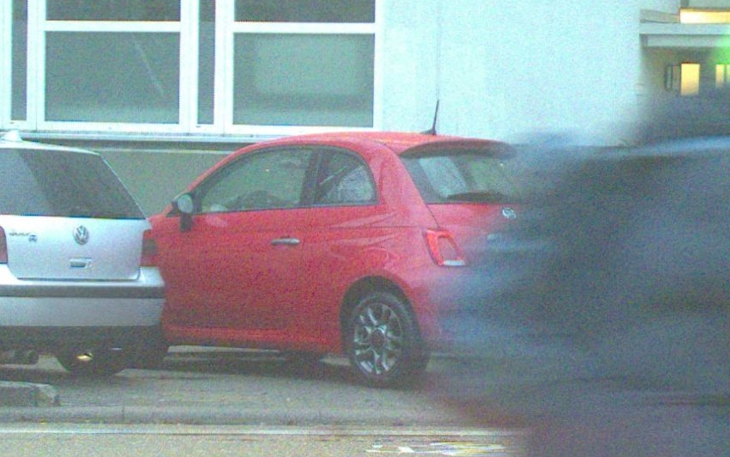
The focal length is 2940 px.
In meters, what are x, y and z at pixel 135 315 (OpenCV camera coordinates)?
(-1.30, 0.49, 16.73)

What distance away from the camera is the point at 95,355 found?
1746 cm

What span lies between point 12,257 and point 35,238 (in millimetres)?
196

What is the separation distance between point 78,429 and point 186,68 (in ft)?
38.1

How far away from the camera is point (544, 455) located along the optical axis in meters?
3.94

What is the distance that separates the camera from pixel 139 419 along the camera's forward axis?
15096mm

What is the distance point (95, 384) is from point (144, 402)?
1013mm

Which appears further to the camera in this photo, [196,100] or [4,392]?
[196,100]

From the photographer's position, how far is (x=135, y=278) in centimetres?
1669

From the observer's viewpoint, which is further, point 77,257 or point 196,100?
point 196,100

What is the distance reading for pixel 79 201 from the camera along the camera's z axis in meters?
16.9

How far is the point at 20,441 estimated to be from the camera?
14.2 metres

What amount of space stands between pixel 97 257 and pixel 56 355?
59 cm

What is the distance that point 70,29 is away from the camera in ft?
86.1

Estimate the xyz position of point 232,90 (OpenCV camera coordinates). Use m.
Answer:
(-1.14, -1.18, 25.59)

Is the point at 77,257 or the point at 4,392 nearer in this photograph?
the point at 4,392

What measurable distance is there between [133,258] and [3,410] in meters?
1.86

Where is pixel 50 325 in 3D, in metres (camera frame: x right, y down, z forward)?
(-1.75, 0.54, 16.46)

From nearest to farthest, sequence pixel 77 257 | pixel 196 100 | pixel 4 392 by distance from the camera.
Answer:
pixel 4 392 → pixel 77 257 → pixel 196 100

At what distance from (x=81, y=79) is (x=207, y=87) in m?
1.32

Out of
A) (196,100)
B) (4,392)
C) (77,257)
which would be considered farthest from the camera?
(196,100)

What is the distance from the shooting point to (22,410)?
15.2 metres

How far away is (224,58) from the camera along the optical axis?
2568 centimetres
